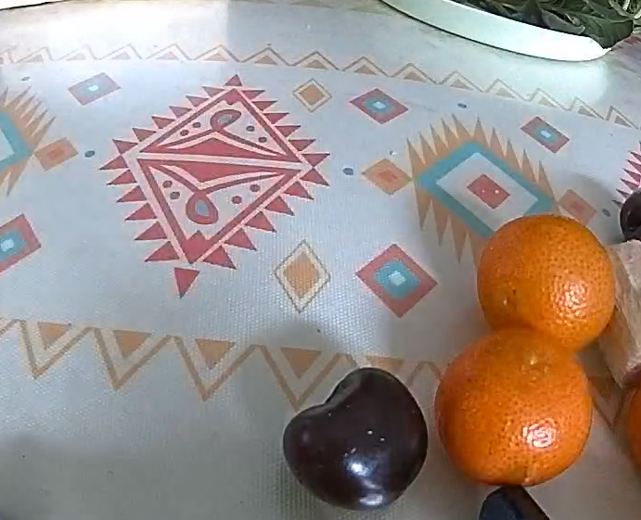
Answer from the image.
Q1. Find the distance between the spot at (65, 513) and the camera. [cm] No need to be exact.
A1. 10

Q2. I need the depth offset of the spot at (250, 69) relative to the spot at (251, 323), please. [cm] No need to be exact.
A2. 9

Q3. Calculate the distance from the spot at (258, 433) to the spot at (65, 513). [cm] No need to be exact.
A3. 5

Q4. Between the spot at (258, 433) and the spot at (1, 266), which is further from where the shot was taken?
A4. spot at (1, 266)

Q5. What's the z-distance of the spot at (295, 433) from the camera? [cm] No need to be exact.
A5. 10

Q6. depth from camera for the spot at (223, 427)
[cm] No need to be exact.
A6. 12

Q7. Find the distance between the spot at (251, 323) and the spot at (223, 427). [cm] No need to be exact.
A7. 3

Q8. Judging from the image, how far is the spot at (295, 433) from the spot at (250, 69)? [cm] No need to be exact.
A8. 17

